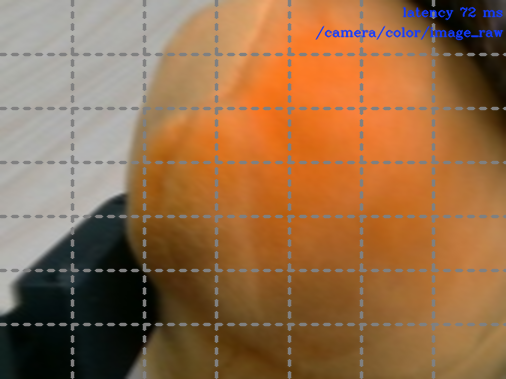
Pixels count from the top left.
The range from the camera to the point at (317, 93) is 63 mm.
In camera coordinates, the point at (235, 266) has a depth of 65 mm.
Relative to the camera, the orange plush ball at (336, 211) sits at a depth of 62 mm.
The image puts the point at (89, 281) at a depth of 71 mm.
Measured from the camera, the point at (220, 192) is 64 mm away.
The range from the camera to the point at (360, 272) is 64 mm.
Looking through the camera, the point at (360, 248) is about 63 mm away.
